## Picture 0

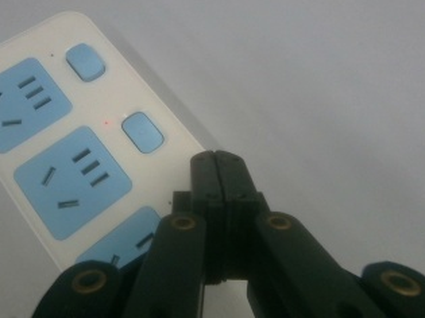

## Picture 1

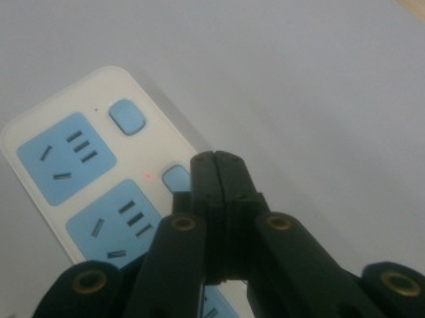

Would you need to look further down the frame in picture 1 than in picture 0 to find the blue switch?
yes
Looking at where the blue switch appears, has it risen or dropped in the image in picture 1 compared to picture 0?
dropped
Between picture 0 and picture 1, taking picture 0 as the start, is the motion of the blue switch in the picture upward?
no
